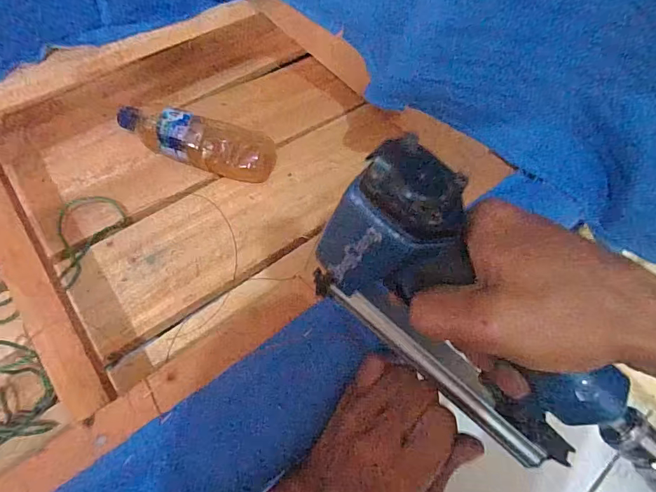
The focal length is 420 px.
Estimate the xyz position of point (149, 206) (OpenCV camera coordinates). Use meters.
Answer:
(-0.240, -0.054, 0.564)

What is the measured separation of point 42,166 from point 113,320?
276 millimetres

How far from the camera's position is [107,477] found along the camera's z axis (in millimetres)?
270

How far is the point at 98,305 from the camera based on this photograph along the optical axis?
48.4 centimetres

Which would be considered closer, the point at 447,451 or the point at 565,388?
the point at 565,388

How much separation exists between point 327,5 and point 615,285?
427 millimetres

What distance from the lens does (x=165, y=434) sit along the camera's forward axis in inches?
11.23

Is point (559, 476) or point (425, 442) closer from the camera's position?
point (425, 442)

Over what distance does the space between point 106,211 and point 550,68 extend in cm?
53.5

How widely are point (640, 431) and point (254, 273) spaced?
1.313 ft

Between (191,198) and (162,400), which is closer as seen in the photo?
(162,400)

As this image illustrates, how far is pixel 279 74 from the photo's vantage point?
711 mm

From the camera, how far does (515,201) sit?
412mm

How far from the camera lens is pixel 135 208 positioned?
0.559 m

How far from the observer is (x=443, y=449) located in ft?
0.827

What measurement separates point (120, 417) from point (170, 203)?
33.8 centimetres

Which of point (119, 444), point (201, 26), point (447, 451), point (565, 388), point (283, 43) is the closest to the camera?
point (565, 388)

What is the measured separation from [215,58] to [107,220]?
34.6cm

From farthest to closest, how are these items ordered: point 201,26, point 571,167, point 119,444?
point 201,26
point 571,167
point 119,444

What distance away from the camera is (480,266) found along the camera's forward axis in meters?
0.198

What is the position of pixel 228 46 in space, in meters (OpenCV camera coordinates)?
(-0.173, -0.347, 0.729)

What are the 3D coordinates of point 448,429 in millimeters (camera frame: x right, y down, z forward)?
(74, 112, 256)

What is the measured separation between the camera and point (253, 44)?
29.10 inches
